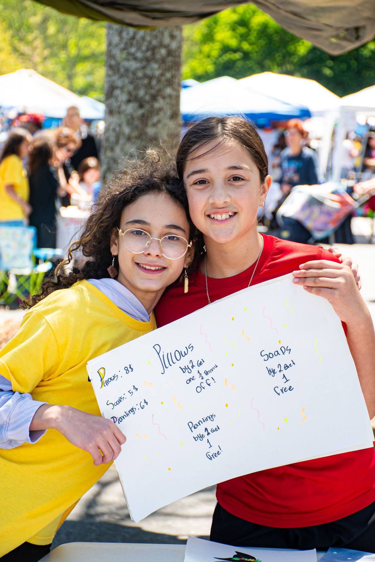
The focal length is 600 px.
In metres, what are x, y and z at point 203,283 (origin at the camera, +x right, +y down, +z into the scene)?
(0.06, 0.01, 2.12)

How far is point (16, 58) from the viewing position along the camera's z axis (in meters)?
34.1

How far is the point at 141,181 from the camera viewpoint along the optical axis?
6.97 feet

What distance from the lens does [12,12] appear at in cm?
3428

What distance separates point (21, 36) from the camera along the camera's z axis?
1363 inches

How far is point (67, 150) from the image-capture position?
9117 mm

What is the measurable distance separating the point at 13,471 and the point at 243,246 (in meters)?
1.02

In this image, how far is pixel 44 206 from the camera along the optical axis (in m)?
7.77

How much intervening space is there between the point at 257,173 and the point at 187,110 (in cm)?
1020

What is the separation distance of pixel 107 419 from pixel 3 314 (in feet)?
13.4

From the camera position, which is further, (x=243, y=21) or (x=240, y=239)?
(x=243, y=21)

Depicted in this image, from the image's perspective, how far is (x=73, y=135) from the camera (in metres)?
9.70

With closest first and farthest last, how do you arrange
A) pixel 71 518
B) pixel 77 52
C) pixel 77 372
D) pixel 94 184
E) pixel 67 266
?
pixel 77 372
pixel 67 266
pixel 71 518
pixel 94 184
pixel 77 52

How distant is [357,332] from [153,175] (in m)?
0.89

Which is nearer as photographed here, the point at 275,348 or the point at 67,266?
the point at 275,348

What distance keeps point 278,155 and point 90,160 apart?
17.1 feet

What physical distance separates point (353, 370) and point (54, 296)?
96 centimetres

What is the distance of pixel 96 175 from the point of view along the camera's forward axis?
9102mm

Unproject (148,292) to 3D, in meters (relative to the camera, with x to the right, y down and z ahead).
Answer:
(-0.13, 0.04, 2.06)

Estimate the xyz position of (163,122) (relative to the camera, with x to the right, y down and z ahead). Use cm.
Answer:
(-18, -117, 444)

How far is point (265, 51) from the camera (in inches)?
1537

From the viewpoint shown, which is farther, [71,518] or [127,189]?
[71,518]

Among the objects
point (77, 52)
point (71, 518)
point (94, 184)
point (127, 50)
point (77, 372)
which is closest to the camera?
point (77, 372)
